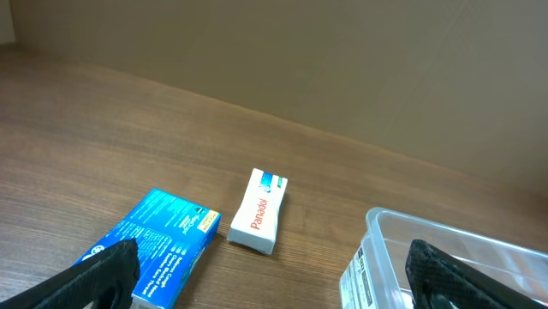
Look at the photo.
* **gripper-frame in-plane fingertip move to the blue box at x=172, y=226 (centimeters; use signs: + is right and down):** -9.5, 10.2
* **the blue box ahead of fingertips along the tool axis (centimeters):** 13.3
